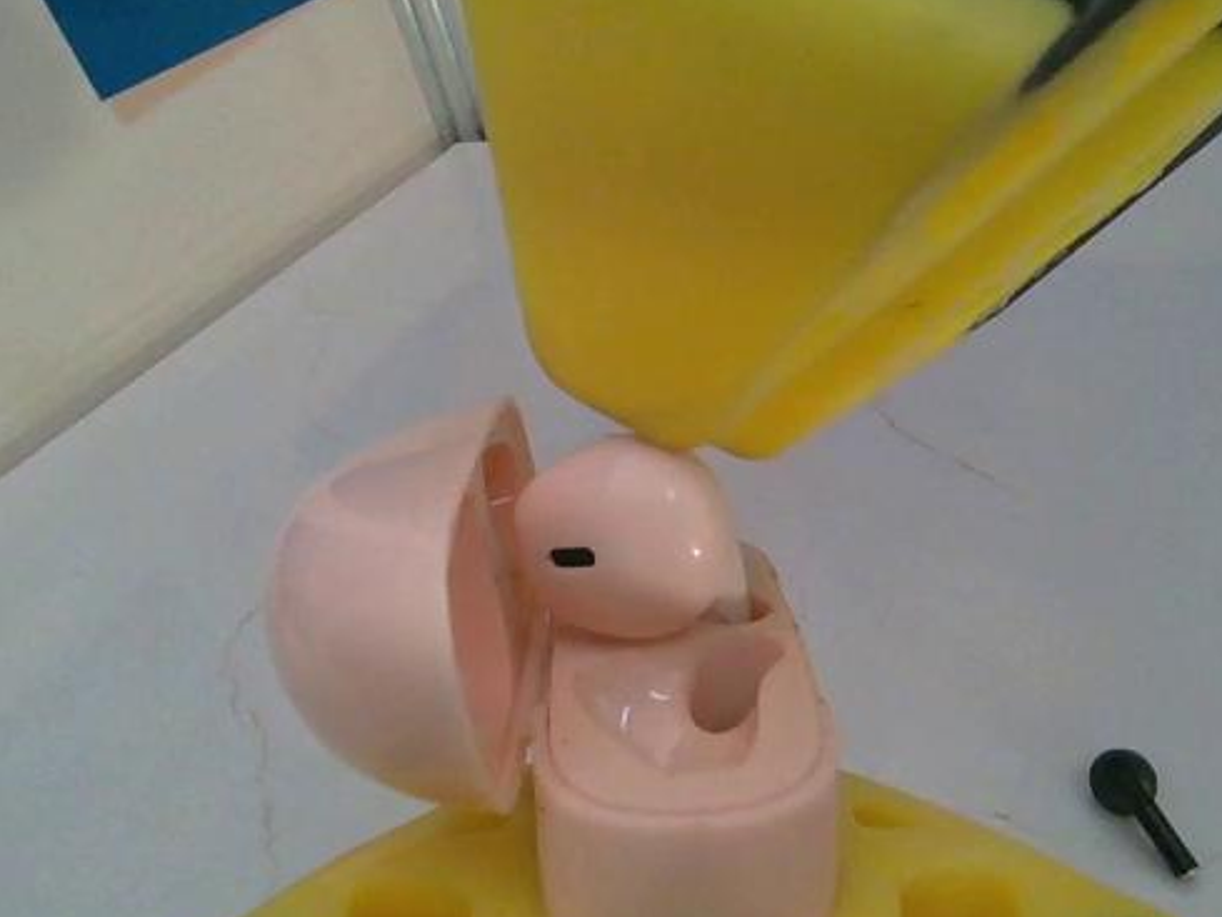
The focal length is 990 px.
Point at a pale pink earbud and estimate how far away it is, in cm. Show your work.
Location: (628, 535)
Endpoints: (524, 558), (730, 518)
Size in the image = √((730 - 524)² + (558 - 518)²) = 210 px
True size ≈ 1.5 cm
Depth = focal length · true size / size in the image = 990 · 1.5 / 210 = 7.1 cm
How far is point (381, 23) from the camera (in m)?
0.734
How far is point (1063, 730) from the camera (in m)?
0.263
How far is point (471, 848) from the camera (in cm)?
7.6
